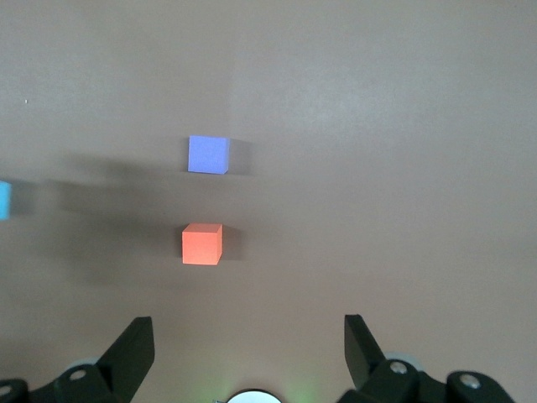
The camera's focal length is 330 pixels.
[request] What gripper opening do I need for the orange block near (202, 238), in cm? Format: JSON
[reply] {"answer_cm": 7.0}
[request] Report the depth value at the orange block near (202, 238). Give it in cm. Format: JSON
[reply] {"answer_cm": 57.8}
[request] Teleop here, how wide is the blue block near (207, 151) so I can set the jaws, in cm? Format: JSON
[reply] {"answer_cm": 6.6}
[request] What is the distance between the blue block near (207, 151) and the orange block near (202, 238), measured point to point, in cm? Format: JSON
[reply] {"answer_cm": 15.4}
[request] Give me the depth of the blue block near (207, 151). Give it in cm. Format: JSON
[reply] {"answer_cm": 54.6}
